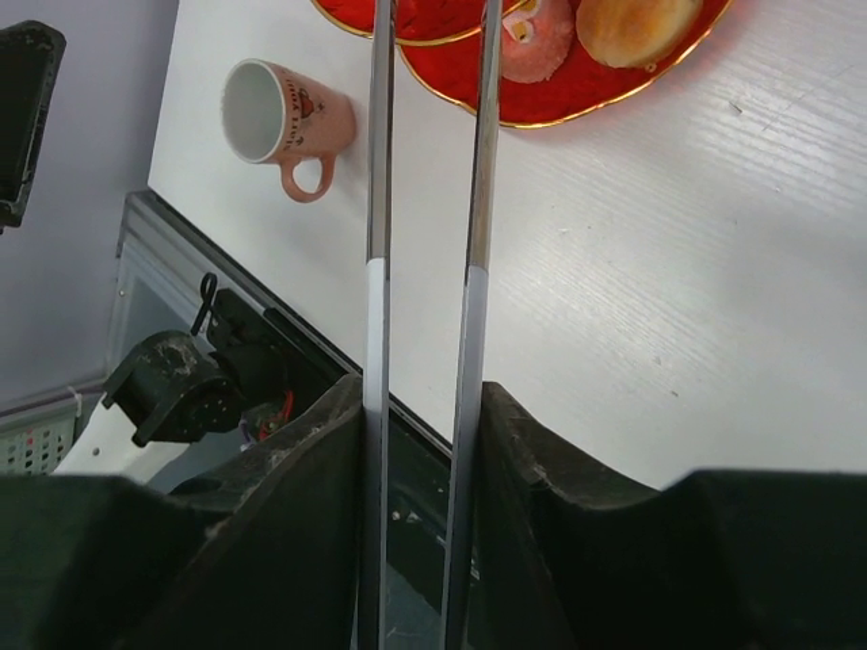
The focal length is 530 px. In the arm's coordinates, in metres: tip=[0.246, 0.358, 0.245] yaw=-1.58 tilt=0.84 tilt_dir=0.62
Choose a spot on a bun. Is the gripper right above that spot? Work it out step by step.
Bun: at (621, 33)
Going straight down, the gripper lands at: (625, 285)
Gap right in the image: about -0.001 m
Gap up in the image: about 0.136 m
Image right, in the arm's axes = (cos(yaw), sin(yaw)) = (cos(-1.58), sin(-1.58)) = (-0.009, -1.000)
Image up, in the arm's axes = (-sin(yaw), cos(yaw)) = (1.000, -0.009)
Move = gap right * image right + gap up * image up = -0.001 * (-0.009, -1.000) + 0.136 * (1.000, -0.009) = (0.136, 0.000) m
Target = tip + move = (0.246, 0.358) + (0.136, 0.000) = (0.382, 0.358) m
Distance to move = sqrt(0.136^2 + 0.000^2) = 0.136 m
Lined up (within 0.02 m)? 0.136 >= 0.02, so no
